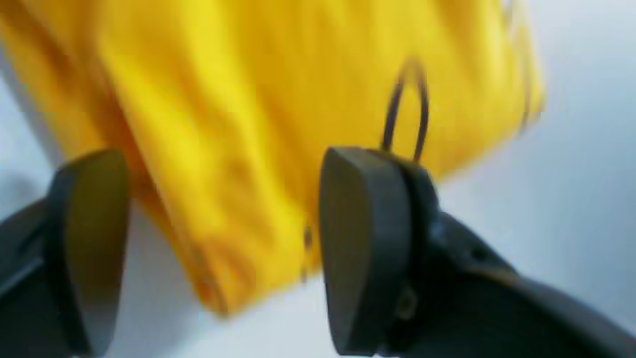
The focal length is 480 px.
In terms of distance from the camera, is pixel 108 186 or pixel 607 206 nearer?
pixel 108 186

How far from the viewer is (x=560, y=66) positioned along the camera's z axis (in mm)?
213

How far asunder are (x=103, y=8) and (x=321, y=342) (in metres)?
0.14

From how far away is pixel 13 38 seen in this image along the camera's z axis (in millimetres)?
162

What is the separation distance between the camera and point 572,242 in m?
0.21

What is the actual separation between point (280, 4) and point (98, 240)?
0.376 ft

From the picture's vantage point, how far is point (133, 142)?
163 mm

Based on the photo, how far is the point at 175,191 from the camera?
0.517ft

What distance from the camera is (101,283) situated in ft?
0.31

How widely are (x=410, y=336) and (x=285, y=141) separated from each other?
3.98 inches

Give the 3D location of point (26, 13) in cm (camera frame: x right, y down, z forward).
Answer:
(-10.3, -5.9, 16.0)

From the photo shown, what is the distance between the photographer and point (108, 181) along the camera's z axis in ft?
0.33

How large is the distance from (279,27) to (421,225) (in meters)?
0.12

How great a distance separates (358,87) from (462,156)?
1.91 inches

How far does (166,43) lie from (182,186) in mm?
48

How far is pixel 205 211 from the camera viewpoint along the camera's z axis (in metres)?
0.16

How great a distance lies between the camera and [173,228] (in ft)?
0.56

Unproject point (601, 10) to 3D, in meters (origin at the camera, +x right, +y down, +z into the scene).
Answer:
(0.111, -0.067, 0.218)

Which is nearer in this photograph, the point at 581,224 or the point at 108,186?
the point at 108,186

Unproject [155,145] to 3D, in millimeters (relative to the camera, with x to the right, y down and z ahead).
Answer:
(-54, -11, 155)
